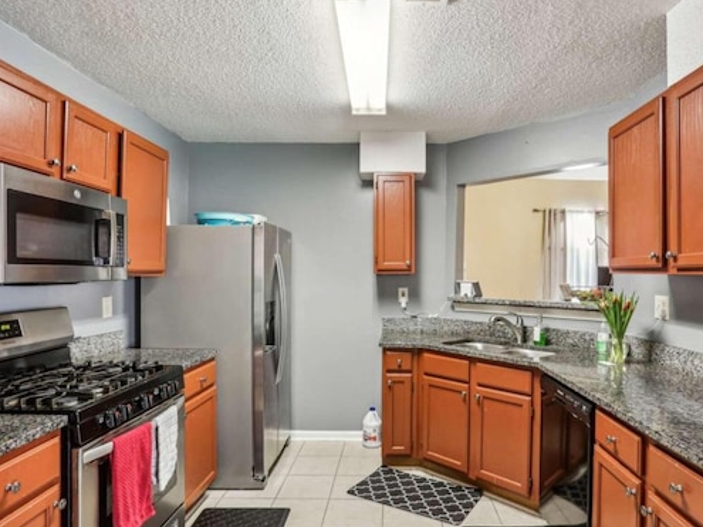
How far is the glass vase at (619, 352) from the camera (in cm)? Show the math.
Opposite edges: (619, 339), (617, 367)
True size ≈ 14.5 cm
Size in pixels = √((619 − 617)² + (367 − 339)²) = 28 px
Focal length ≈ 410 px
Distance = focal length × true size ÷ size in pixels = 410 × 14.5 ÷ 28 = 212.3 cm
